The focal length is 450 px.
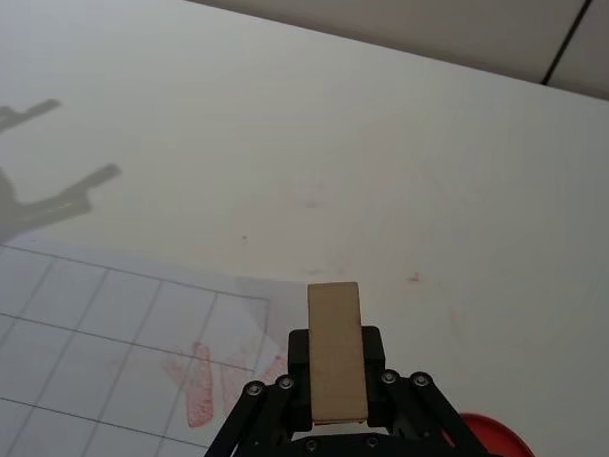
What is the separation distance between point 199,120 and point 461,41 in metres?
0.242

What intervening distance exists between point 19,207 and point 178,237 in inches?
4.03

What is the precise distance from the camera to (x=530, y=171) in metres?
0.317

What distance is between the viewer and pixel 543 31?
1.188 ft

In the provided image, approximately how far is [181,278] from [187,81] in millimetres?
163

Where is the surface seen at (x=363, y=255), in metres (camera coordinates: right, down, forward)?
(0.037, 0.017, 0.276)

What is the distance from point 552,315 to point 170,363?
0.710 feet

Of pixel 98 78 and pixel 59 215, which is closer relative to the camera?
pixel 59 215

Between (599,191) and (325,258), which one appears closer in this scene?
(325,258)

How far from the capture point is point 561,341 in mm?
249

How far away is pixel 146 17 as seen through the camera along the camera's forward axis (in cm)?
37.7

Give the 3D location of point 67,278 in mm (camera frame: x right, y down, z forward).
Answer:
(-133, 28, 259)

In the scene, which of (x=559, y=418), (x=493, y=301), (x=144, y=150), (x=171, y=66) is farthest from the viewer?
(x=171, y=66)

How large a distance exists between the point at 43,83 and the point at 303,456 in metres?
0.340

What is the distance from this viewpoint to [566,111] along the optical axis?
1.157 ft

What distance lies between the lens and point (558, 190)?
309 mm

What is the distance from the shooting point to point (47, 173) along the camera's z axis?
0.299m

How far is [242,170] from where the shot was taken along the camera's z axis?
304 millimetres

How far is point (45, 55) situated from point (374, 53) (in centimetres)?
26.0

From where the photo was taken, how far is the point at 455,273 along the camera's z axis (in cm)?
27.1

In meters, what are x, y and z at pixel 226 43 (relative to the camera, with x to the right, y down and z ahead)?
(-0.063, -0.150, 0.366)

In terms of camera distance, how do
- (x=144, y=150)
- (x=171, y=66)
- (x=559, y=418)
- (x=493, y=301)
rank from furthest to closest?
(x=171, y=66) → (x=144, y=150) → (x=493, y=301) → (x=559, y=418)

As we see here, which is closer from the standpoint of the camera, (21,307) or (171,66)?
(21,307)
